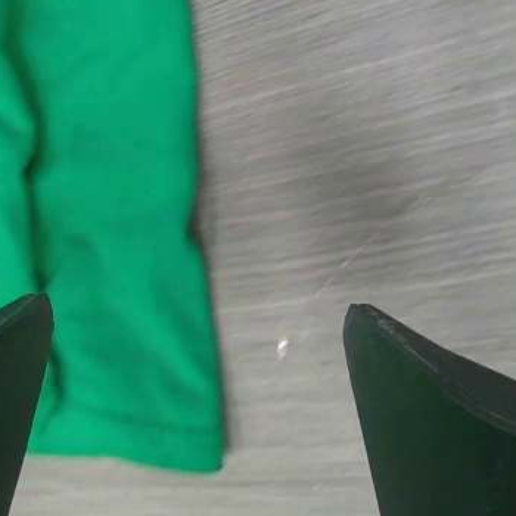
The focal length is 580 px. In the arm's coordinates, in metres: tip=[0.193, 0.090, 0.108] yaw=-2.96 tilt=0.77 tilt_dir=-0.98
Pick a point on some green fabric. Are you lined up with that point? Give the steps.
Green fabric: pixel (8, 37)
Going straight down, the gripper lands at: (282, 249)
Error right in the image ~ -0.119 m
Error up in the image ~ 0.087 m
Image right, in the arm's axes = (cos(yaw), sin(yaw)) = (cos(-2.96), sin(-2.96)) = (-0.984, -0.181)
Image up, in the arm's axes = (-sin(yaw), cos(yaw)) = (0.181, -0.984)
Move = error right * image right + error up * image up = -0.119 * (-0.984, -0.181) + 0.087 * (0.181, -0.984) = (0.133, -0.064) m
New position = tip + move = (0.193, 0.090) + (0.133, -0.064) = (0.326, 0.026) m
Length of the move = sqrt(0.133**2 + (-0.064)**2) = 0.148 m
Lined up (within 0.02 m)? 0.148 >= 0.02, so no
